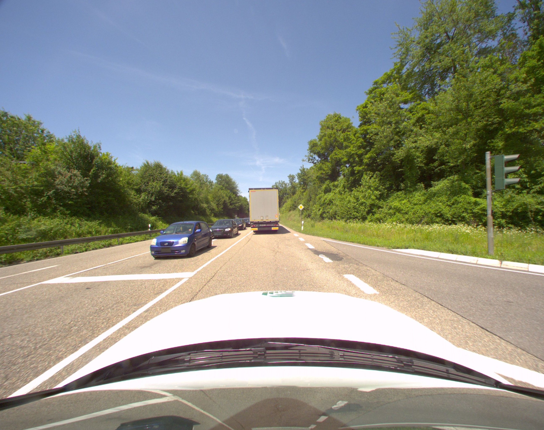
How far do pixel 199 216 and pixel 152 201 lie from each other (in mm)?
14188

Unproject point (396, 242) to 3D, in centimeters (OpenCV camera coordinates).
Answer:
(623, 146, 1054)

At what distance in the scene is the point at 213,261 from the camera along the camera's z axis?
289 inches

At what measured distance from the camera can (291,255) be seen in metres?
8.08

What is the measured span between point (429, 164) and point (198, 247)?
25.6m

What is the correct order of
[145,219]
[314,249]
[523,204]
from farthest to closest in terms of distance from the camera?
1. [145,219]
2. [523,204]
3. [314,249]

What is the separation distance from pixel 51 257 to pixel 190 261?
29.1 ft

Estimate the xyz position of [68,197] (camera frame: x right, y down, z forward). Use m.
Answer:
(-15.83, -1.23, 15.54)

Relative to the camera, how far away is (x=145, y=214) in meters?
24.5

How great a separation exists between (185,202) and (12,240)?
861 inches

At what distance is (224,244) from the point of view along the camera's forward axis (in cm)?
1196

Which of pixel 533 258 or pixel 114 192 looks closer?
pixel 533 258

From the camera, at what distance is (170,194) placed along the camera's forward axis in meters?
27.1

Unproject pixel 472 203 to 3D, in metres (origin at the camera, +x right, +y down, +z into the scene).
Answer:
(14.03, -0.72, 14.53)

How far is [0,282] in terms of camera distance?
5.69 meters

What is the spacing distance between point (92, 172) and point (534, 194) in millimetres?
32111

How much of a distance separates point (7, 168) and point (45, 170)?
5.86 feet

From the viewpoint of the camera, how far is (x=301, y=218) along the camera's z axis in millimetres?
39043

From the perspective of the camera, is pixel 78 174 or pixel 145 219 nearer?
pixel 78 174

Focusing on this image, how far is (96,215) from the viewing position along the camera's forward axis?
17.2 metres

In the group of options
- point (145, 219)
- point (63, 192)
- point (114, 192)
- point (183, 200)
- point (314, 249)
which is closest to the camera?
point (314, 249)

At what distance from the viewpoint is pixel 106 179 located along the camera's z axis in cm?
1900

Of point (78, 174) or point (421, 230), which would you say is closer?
point (421, 230)
